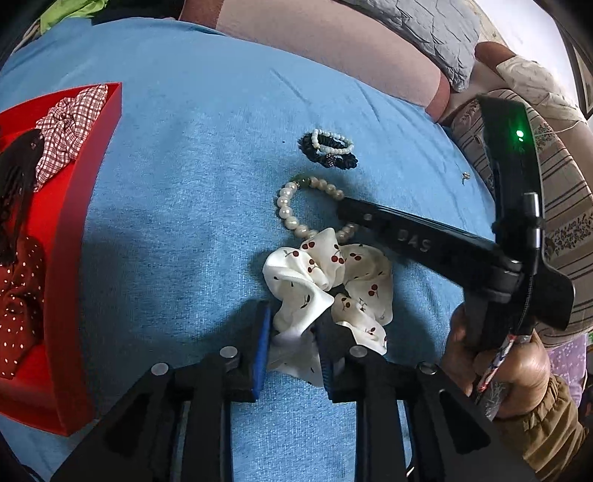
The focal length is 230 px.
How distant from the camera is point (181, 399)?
2.16 inches

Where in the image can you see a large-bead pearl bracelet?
[296,215]

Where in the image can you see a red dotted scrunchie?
[16, 309]

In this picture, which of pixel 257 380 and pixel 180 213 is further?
pixel 180 213

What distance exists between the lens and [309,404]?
4.26 inches

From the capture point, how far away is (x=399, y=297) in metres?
0.177

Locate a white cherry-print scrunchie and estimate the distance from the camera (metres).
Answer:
(334, 283), 0.125 metres

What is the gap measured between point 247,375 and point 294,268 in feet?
0.210

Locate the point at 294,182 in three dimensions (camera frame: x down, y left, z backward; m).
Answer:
(-0.048, 0.001, -0.182)

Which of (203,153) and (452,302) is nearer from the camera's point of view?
(203,153)

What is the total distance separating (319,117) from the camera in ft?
0.839

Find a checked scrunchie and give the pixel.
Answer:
(68, 126)

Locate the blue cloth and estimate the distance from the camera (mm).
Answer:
[184, 193], 138 mm

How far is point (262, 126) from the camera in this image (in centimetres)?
20.3

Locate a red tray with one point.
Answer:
(72,260)

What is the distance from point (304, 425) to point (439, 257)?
11.5cm

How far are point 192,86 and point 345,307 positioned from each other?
26.0 cm

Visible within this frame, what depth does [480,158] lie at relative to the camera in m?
0.492

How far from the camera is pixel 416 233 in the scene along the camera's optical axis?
9.3 cm

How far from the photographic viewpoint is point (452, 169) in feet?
1.350

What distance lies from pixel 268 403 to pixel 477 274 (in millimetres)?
119

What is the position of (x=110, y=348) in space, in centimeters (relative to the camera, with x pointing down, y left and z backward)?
(5.4, 9.6, -7.9)

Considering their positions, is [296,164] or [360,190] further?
[360,190]
